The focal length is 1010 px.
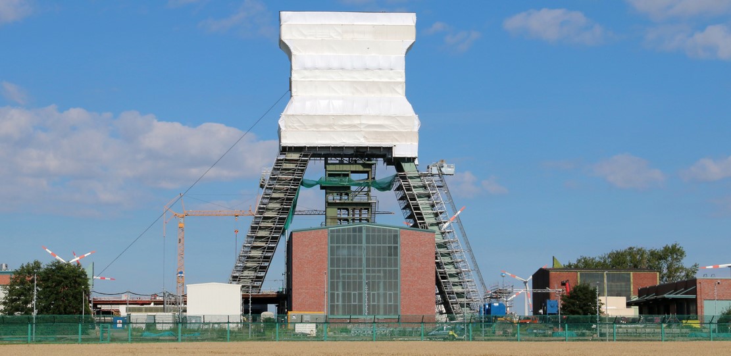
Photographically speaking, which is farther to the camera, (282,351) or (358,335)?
(358,335)

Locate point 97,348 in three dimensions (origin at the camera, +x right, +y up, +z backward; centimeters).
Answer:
(-1651, -1051, -6234)

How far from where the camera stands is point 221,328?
72.6 m

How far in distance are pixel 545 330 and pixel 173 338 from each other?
89.1ft

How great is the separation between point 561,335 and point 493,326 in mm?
5067

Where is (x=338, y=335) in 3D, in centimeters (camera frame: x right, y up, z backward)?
(-198, -1158, -7412)

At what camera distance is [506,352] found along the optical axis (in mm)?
58469

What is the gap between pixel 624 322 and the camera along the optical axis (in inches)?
3059

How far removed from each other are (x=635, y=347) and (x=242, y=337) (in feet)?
90.4

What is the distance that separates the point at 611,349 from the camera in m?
61.6

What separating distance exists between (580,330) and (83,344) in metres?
35.6

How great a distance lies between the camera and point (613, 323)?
73438 millimetres

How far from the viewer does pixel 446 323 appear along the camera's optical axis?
73312mm

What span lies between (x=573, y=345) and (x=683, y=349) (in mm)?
7673

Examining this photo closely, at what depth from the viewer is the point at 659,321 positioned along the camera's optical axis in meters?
79.6

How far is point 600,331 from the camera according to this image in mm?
74875

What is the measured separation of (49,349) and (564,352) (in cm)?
3055

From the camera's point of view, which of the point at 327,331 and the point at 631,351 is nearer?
the point at 631,351

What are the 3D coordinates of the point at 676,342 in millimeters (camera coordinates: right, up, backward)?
(21971, -11612, -71375)

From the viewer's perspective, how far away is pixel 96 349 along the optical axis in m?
61.5
